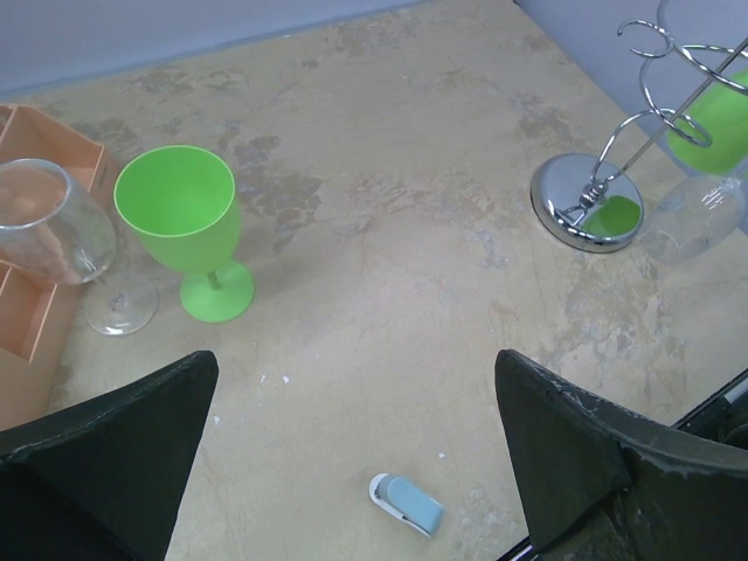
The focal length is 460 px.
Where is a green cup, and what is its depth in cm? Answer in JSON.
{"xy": [175, 193], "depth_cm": 37.1}
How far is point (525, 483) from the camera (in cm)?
12.0
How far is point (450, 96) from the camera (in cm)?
65.2
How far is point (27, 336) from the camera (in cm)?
41.2
